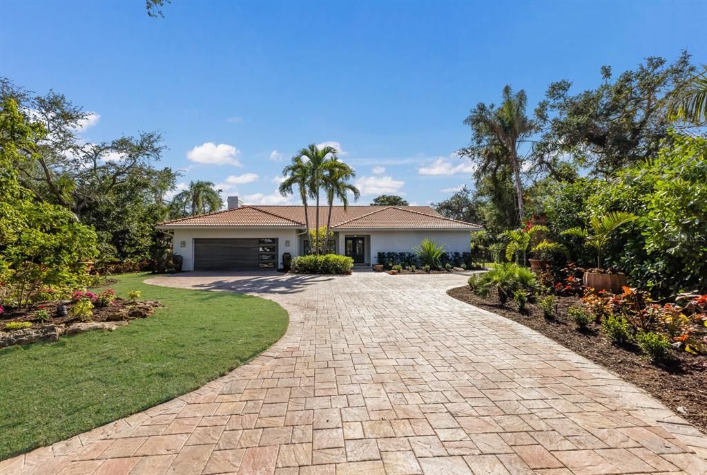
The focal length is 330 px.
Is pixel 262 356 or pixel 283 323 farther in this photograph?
pixel 283 323

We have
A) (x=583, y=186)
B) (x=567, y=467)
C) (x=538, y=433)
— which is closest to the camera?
(x=567, y=467)

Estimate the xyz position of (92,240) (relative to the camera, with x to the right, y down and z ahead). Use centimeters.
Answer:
(-576, 8, 734)

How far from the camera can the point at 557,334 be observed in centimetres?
595

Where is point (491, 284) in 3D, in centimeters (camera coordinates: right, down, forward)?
(372, 127, 897)

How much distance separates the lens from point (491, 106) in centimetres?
2270

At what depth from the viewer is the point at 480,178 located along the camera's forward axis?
91.2 feet

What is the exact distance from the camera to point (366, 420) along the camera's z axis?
315 cm

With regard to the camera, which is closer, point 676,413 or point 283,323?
point 676,413

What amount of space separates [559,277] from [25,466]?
1228 cm

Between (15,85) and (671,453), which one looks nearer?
(671,453)

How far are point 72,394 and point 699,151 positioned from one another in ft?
29.0

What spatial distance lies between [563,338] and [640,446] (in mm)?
3304

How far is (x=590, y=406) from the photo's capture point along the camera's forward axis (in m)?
3.36

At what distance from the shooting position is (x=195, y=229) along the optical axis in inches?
797

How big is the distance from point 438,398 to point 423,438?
797mm

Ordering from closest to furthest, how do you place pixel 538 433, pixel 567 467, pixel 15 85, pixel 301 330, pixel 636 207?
1. pixel 567 467
2. pixel 538 433
3. pixel 301 330
4. pixel 636 207
5. pixel 15 85

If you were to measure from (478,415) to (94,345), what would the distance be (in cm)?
562

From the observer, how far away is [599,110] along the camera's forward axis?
19719 millimetres

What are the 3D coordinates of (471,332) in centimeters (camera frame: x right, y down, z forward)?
(224, 179, 629)

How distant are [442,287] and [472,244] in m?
14.0

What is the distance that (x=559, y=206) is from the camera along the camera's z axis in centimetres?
1084

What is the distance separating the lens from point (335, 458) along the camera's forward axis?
8.48 ft
